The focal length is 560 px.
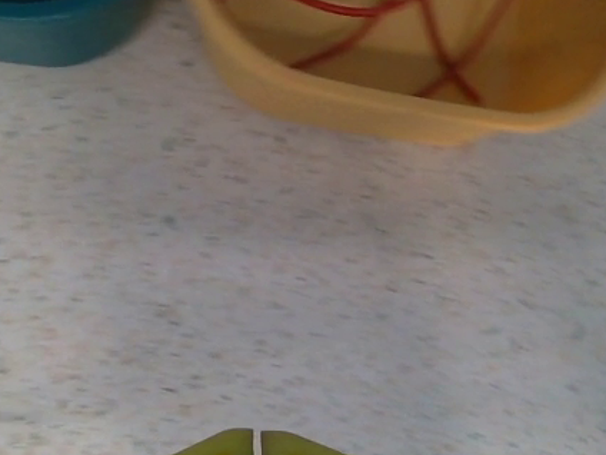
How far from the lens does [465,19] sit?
26.9 centimetres

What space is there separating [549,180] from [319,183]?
0.366 ft

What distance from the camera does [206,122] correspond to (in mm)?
236

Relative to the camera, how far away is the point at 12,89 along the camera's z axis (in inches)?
8.60

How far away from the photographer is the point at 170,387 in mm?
217

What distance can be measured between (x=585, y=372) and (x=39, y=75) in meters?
0.272

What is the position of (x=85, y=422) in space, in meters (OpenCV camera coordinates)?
(-0.085, 0.076, 0.207)

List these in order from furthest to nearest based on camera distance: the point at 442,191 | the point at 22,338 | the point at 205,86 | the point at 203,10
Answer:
the point at 442,191 → the point at 205,86 → the point at 22,338 → the point at 203,10

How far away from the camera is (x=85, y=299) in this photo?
0.702ft

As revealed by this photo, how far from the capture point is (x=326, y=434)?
0.230m

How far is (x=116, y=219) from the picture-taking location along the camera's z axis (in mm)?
222

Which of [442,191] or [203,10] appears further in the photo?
[442,191]

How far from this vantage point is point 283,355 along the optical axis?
23.0 centimetres

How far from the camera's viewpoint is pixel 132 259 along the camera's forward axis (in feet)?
0.724

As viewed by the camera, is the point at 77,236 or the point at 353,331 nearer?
the point at 77,236

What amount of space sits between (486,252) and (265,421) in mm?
124

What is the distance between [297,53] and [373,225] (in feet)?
0.266

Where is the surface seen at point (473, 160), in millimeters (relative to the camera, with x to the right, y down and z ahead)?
(77, -30, 265)

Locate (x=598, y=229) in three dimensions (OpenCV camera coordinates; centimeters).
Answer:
(13.8, 0.1, 27.6)

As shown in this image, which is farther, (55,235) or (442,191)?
(442,191)

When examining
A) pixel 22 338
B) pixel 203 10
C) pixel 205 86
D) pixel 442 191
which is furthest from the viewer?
pixel 442 191

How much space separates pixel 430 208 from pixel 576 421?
11.7cm

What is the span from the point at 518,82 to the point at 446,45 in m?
0.036
